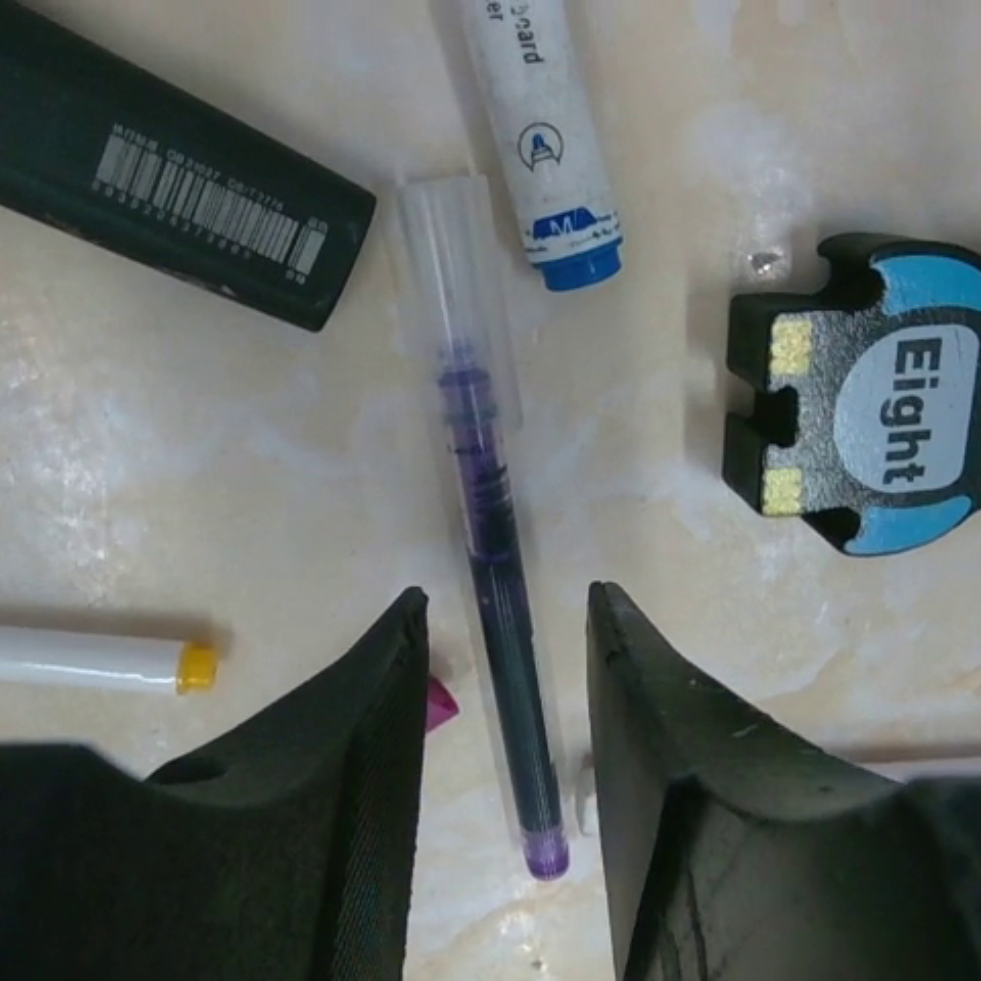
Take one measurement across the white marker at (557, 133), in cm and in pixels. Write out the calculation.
Actual span ≈ 1.5 cm
Endpoints: (499, 149), (594, 124)
Apparent span = √((594 - 499)² + (149 - 124)²) = 98 px
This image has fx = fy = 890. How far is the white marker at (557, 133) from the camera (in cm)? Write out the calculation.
Depth = focal length · actual span / apparent span = 890 · 1.5 / 98 = 13.6 cm
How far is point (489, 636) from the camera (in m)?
0.167
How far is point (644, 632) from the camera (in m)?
0.118
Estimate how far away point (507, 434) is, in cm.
16.0
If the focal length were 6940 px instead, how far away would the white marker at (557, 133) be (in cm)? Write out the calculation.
Depth = focal length · actual span / apparent span = 6940 · 1.5 / 98 = 106.2 cm
